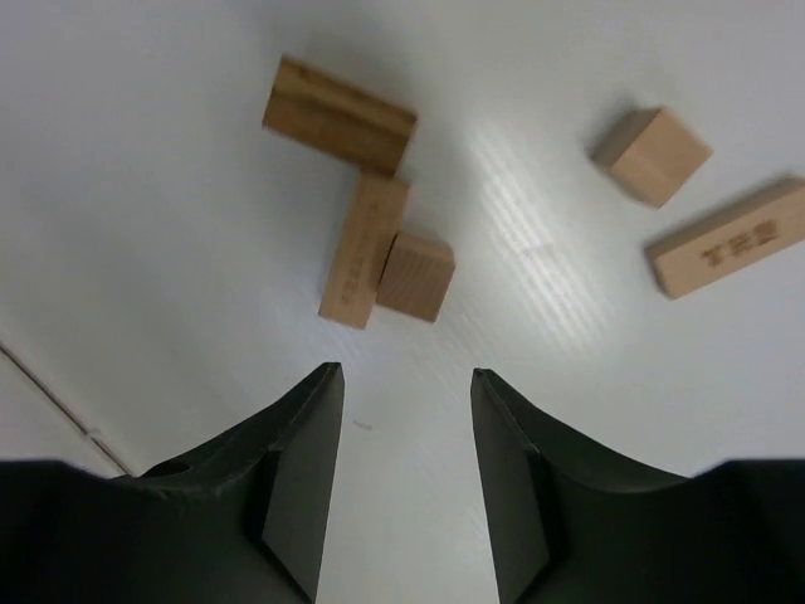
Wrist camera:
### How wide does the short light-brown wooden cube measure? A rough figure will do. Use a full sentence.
To fit around the short light-brown wooden cube, the fingers should spread 3 centimeters.

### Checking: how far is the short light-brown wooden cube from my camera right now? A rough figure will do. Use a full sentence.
The short light-brown wooden cube appears at a camera distance of 22 centimeters.

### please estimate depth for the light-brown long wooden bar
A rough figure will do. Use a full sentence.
From the viewpoint of this photo, the light-brown long wooden bar is 23 centimeters away.

